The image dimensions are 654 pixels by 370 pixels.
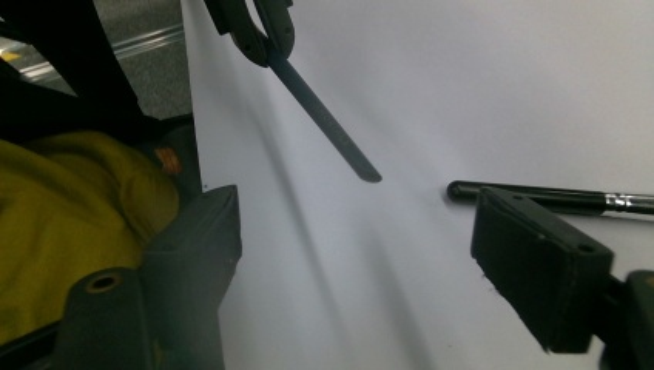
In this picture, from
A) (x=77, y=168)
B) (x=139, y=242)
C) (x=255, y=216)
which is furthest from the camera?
(x=77, y=168)

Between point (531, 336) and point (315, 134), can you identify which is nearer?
point (531, 336)

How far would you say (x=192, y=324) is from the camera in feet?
0.218

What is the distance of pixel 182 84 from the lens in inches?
44.93

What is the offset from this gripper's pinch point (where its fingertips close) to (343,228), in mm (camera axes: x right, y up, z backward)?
(0, -18, -70)

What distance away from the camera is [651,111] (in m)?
0.195

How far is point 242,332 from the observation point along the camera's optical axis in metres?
0.164

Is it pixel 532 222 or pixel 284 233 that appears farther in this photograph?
pixel 284 233

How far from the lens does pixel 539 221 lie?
74 millimetres

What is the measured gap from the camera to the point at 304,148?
20.6cm

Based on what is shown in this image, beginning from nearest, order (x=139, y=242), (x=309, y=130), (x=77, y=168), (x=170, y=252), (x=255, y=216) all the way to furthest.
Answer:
1. (x=170, y=252)
2. (x=255, y=216)
3. (x=309, y=130)
4. (x=139, y=242)
5. (x=77, y=168)

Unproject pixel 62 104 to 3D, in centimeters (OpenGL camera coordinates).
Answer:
(-25.0, 7.6, -31.4)

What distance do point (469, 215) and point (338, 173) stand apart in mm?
75

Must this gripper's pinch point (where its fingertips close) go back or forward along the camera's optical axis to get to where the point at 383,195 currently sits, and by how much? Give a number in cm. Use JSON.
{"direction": "forward", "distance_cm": 7.6}

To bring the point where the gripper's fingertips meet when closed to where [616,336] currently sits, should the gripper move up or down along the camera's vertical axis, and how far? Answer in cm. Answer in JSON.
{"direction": "down", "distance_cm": 2.1}

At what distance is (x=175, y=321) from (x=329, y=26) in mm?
234

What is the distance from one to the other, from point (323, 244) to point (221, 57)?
15.8 cm

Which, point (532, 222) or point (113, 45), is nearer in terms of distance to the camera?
point (532, 222)

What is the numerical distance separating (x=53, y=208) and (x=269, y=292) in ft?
0.626

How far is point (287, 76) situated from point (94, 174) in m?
0.243

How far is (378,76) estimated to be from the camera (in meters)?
0.224

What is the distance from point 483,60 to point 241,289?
0.207 metres

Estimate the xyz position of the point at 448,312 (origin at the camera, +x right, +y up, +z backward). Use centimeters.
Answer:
(5.8, -6.2, -16.0)

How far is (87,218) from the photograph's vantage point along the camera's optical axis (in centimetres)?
25.0

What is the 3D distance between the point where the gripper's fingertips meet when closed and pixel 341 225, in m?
0.072

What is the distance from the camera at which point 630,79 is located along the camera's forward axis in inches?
8.10

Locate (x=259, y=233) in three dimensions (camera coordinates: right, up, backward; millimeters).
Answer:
(-37, -27, -184)
